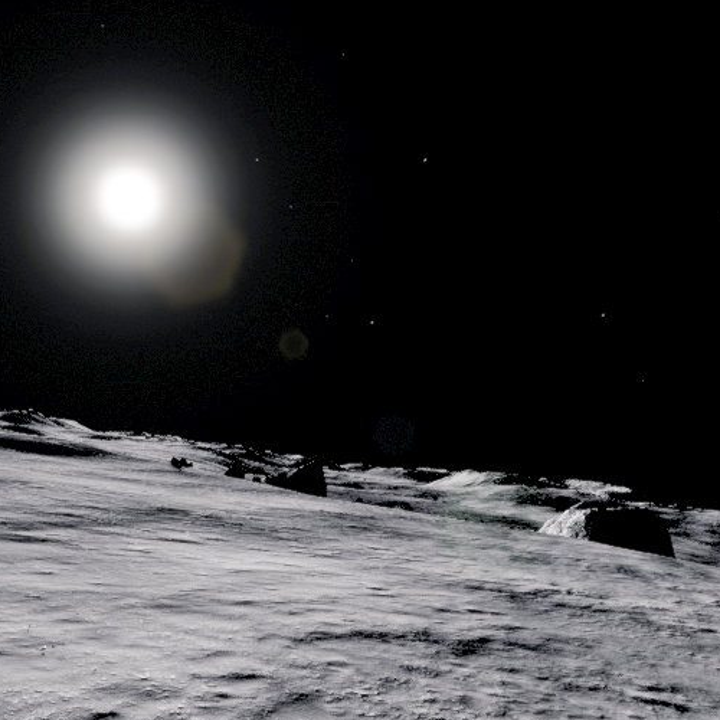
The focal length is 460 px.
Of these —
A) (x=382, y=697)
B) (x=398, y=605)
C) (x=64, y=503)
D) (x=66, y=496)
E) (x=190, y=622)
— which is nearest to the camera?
(x=382, y=697)

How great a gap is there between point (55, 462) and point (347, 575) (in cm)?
5262

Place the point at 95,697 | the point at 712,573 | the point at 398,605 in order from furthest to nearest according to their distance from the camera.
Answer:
the point at 712,573
the point at 398,605
the point at 95,697

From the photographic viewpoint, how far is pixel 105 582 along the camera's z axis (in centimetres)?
1184

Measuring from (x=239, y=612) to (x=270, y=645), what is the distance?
7.55ft

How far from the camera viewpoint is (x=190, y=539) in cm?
2071

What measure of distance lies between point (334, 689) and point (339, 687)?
110 mm

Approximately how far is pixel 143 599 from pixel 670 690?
40.2 ft

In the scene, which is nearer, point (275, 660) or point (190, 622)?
point (275, 660)

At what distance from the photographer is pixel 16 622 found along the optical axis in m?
8.25

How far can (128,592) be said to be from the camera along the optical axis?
11227 mm

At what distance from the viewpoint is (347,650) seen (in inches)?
369

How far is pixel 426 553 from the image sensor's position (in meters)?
27.4

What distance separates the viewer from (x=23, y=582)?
1084cm

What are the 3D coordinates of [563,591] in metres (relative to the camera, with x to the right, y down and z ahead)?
(9.37, 10.87, 21.28)

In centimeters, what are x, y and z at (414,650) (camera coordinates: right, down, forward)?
(118, 657, 1004)

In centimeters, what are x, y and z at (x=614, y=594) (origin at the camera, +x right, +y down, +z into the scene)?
(1238, 1164, 2263)

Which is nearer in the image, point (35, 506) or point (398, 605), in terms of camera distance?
point (398, 605)

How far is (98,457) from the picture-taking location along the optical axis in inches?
2748

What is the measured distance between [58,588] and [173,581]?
3105 mm

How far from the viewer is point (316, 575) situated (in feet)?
54.7

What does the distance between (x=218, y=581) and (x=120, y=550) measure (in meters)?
5.11

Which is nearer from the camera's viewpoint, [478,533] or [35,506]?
[35,506]
